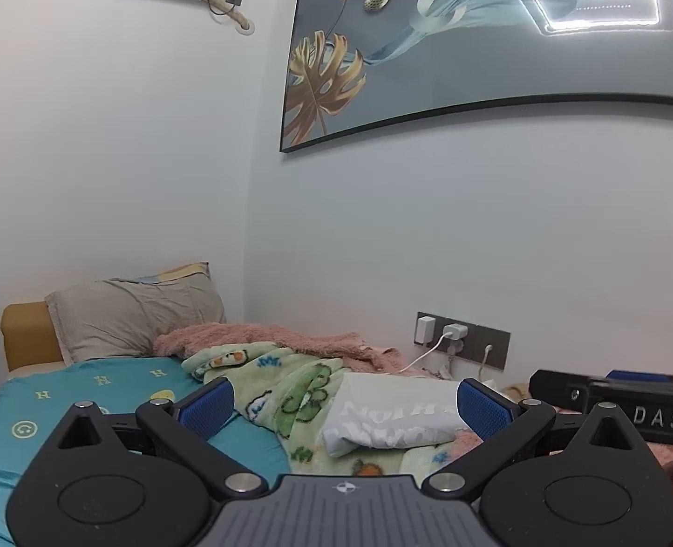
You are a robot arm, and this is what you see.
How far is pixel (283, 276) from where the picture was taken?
Approximately 134.3 centimetres.
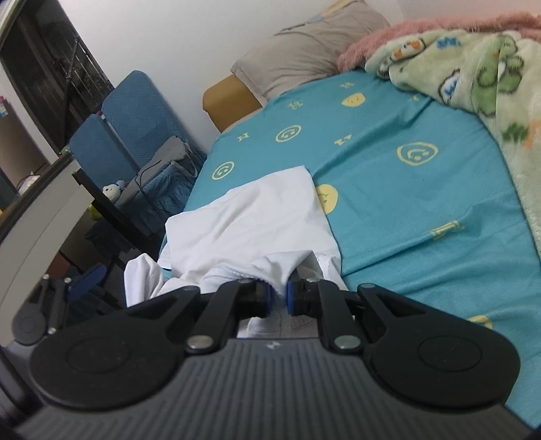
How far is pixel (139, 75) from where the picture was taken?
Approximately 105.4 centimetres.
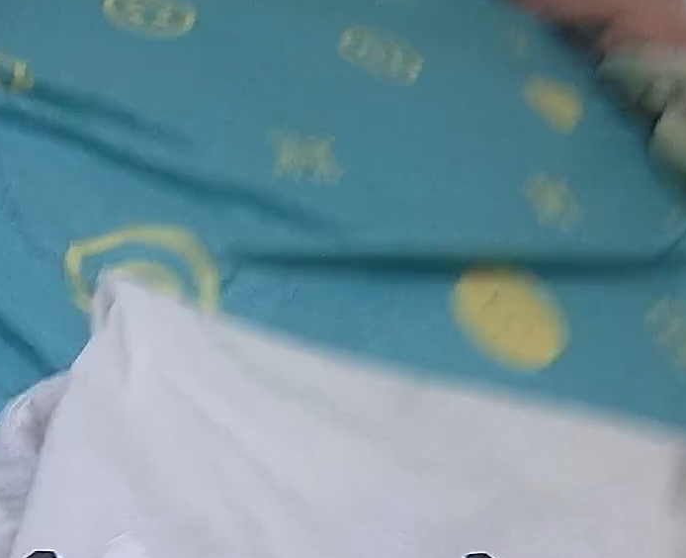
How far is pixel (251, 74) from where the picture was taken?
Approximately 51.6 centimetres.
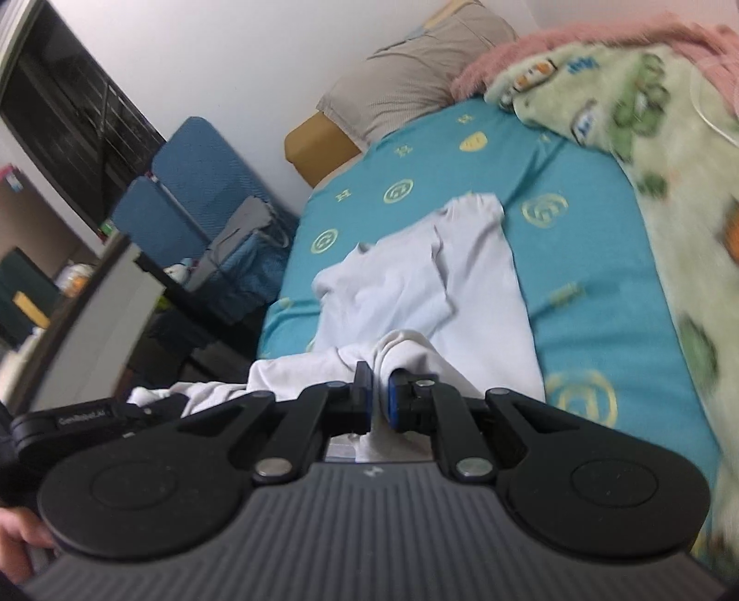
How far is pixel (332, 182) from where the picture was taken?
Approximately 100.7 centimetres.
